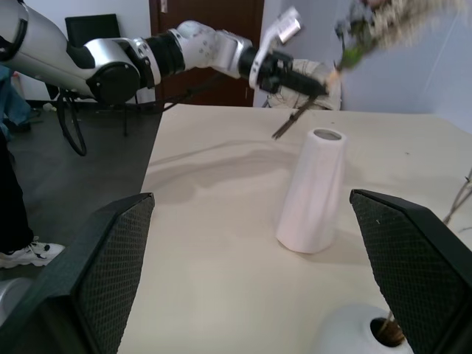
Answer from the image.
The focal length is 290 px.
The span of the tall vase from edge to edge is 5.8 centimetres.
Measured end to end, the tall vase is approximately 15.2 centimetres.
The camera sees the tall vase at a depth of 31.7 centimetres.
